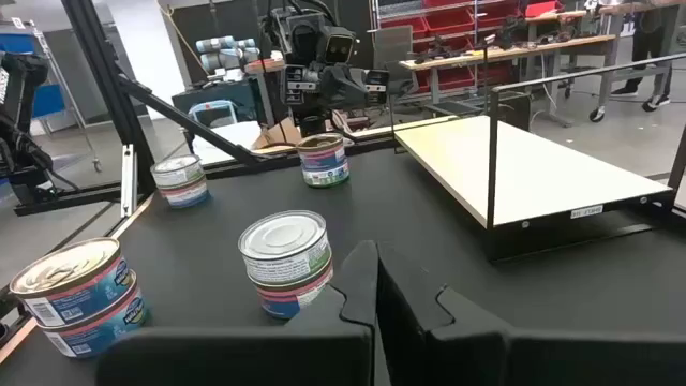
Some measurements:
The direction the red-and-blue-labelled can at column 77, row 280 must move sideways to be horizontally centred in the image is right.
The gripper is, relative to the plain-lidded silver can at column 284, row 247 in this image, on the right.
